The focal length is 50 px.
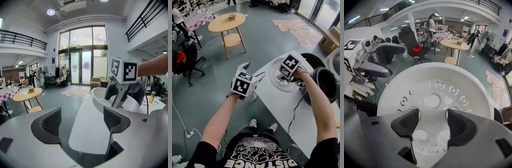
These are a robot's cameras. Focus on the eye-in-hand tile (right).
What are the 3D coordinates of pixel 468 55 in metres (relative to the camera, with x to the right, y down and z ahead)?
(2.158, -1.557, 2.004)

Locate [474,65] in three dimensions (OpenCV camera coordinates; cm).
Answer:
(198.1, -82.7, 156.9)

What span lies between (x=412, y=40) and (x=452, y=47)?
1.28m

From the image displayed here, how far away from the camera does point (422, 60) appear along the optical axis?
1932 mm

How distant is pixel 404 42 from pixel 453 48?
51.28 inches

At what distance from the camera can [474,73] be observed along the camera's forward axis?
1340 mm

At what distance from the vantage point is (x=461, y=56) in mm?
1975

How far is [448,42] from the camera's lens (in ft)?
2.90

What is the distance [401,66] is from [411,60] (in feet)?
1.63

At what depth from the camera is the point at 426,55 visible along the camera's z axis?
85.48 inches

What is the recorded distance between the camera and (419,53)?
4.323ft

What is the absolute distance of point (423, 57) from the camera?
183.2cm

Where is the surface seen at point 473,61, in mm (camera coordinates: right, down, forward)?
(2118, -1078, 1706)

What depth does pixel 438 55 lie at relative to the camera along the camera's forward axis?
6.869ft

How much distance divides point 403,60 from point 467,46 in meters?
2.48

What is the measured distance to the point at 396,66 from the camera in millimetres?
2053
